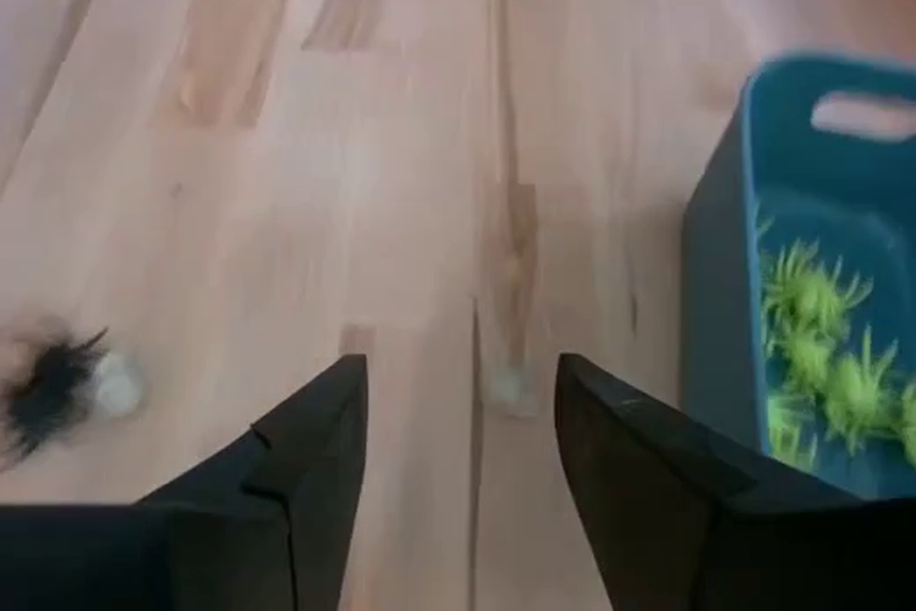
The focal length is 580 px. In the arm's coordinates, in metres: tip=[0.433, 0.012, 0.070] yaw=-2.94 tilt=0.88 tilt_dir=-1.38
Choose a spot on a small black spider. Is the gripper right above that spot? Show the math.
Small black spider: pixel (41, 405)
Where the gripper would land: (450, 469)
Error right in the image ≈ -0.123 m
Error up in the image ≈ 0.015 m
Image right, in the arm's axes = (cos(yaw), sin(yaw)) = (cos(-2.94), sin(-2.94)) = (-0.980, -0.200)
Image up, in the arm's axes = (-sin(yaw), cos(yaw)) = (0.200, -0.980)
Move = error right × image right + error up × image up = -0.123 × (-0.980, -0.200) + 0.015 × (0.200, -0.980) = (0.124, 0.010) m
Target = tip + move = (0.433, 0.012) + (0.124, 0.010) = (0.557, 0.022) m
Length of the move = √(0.124² + 0.010²) = 0.124 m
Lined up (within 0.02 m)? 0.124 ≥ 0.02, so no
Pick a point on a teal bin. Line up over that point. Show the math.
Teal bin: pixel (874, 196)
Where the gripper would land: (450, 469)
Error right in the image ≈ 0.155 m
Error up in the image ≈ 0.093 m
Image right, in the arm's axes = (cos(yaw), sin(yaw)) = (cos(-2.94), sin(-2.94)) = (-0.980, -0.200)
Image up, in the arm's axes = (-sin(yaw), cos(yaw)) = (0.200, -0.980)
Move = error right × image right + error up × image up = 0.155 × (-0.980, -0.200) + 0.093 × (0.200, -0.980) = (-0.133, -0.122) m
Target = tip + move = (0.433, 0.012) + (-0.133, -0.122) = (0.300, -0.110) m
Length of the move = √((-0.133)² + (-0.122)²) = 0.180 m
Lined up before moving (within 0.02 m)? 0.180 ≥ 0.02, so no
